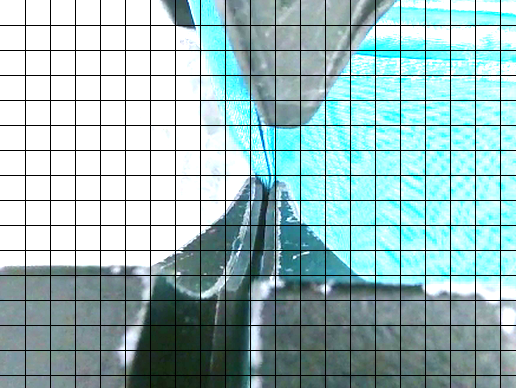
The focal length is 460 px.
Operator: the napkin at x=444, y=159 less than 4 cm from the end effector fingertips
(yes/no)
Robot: No.
